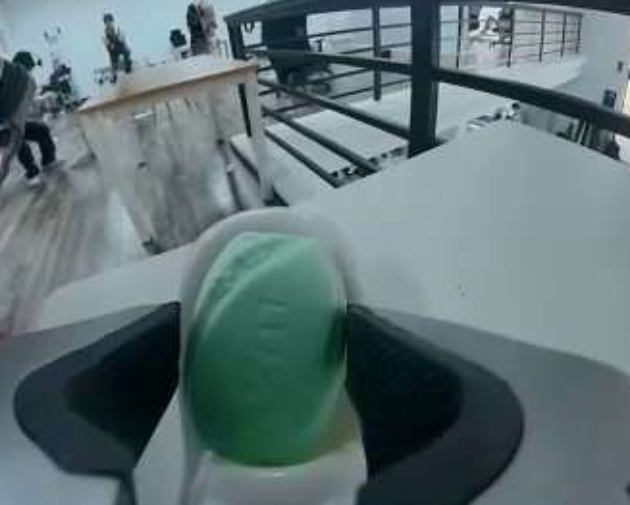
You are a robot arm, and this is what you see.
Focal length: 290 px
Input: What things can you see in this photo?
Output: A bar of soap in a white holder, two gripper fingers, tables, a dark railing, an office chair and some people in the background.
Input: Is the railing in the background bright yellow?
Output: No, it's black.
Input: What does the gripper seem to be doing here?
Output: Picking up or placing soap.
Input: Estimate how far from the lens the soap at (262, 328) is.
Output: 0.09 m
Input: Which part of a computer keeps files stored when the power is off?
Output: The hard drive or SSD.
Input: closest to cam between the spot at (195, 35) and the spot at (517, 203)?
Output: The spot at (517, 203)
